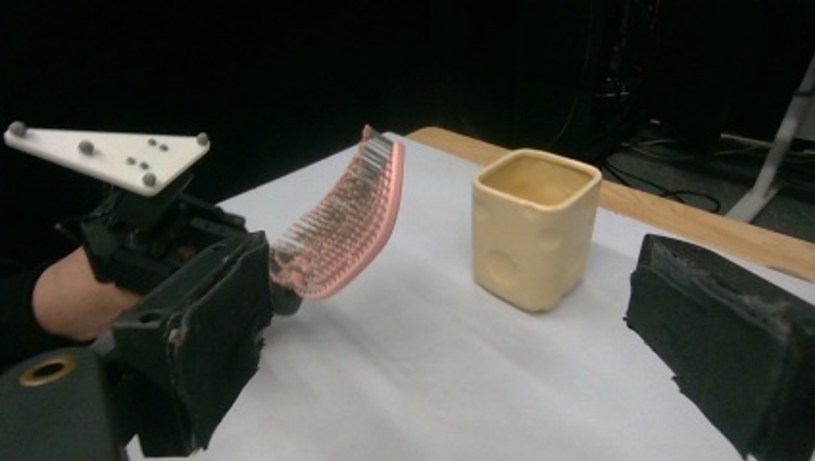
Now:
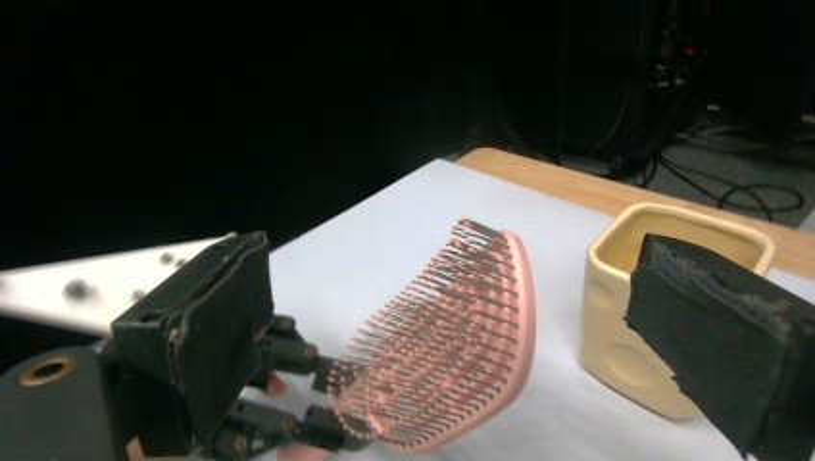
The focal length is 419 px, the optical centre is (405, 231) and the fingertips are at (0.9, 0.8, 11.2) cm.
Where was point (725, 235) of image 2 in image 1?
[575, 172]
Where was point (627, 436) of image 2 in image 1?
[498, 325]
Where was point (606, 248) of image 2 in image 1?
[490, 178]
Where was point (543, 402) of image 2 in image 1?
[439, 305]
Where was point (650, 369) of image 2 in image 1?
[513, 268]
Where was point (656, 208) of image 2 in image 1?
[533, 153]
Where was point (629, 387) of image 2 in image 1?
[503, 288]
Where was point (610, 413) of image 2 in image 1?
[489, 311]
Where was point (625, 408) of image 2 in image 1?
[501, 307]
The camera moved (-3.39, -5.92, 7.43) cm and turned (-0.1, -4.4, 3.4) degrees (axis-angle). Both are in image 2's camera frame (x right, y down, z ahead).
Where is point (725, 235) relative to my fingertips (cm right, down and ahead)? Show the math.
Same point in image 1: (575, 172)
Lens distortion: small
Corrected for the turn = (575, 172) rotated by (0.1, 4.4, -3.4) degrees = (610, 158)
Parallax in x = 610 - 725 = -115 px
Pixels from centre = 610 - 405 = 205 px
Depth = (focal length * move right - pixels from centre * move ahead) / parallax = (419 * (-3.39) - 205 * 7.43) / (-115) = (-1420.41 - 1523.15) / (-115) = -2943.56 / (-115) = 25.6 cm
Right of the camera: about 19.8 cm
Down from the camera: about 0.2 cm
Offset = (right, down, depth) - fingertips = (19.8, 0.2, 25.6) - (0.9, 0.8, 11.2) = (18.9, -0.6, 14.4) cm
Between the fingers? no
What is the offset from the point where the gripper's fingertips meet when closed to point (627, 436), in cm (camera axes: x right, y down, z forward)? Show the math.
Same point in image 1: (498, 325)
Lens distortion: small
Corrected for the turn = (498, 325) rotated by (0.1, 4.4, -3.4) degrees = (538, 319)
Parallax in y = 319 - 436 = -117 px
Pixels from centre = 319 - 231 = 88 px
Depth = (focal length * move down - pixels from centre * move ahead) / parallax = (419 * (-5.92) - 88 * 7.43) / (-117) = (-2480.48 - 653.84) / (-117) = -3134.32 / (-117) = 26.8 cm
Right of the camera: about 14.4 cm
Down from the camera: about 13.3 cm
Offset = (right, down, depth) - fingertips = (14.4, 13.3, 26.8) - (0.9, 0.8, 11.2) = (13.5, 12.5, 15.6) cm
Between the fingers? no
